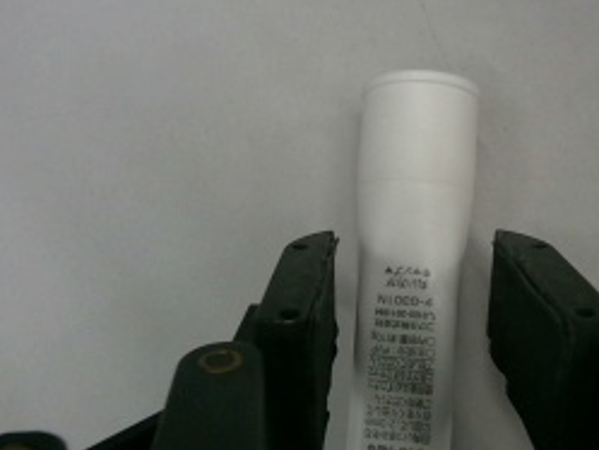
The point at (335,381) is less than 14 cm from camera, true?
yes

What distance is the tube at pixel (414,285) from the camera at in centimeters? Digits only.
9.5

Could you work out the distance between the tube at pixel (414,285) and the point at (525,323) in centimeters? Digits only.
2.3

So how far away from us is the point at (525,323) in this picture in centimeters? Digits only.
7.6

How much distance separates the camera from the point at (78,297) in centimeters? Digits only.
13.3

